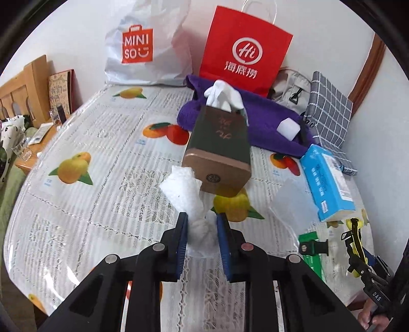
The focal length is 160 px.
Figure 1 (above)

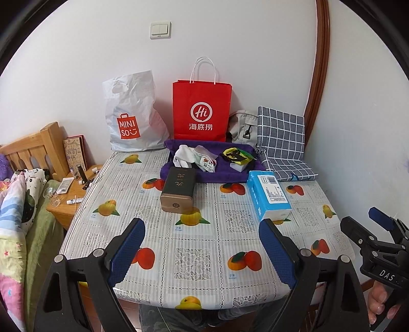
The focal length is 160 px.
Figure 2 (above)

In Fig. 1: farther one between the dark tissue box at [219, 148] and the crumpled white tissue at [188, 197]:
the dark tissue box
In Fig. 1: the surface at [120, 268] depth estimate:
6.1 centimetres
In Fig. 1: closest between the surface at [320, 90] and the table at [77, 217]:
the table at [77, 217]
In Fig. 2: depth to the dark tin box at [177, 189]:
38.8 centimetres
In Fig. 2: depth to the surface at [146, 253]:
31.0 centimetres
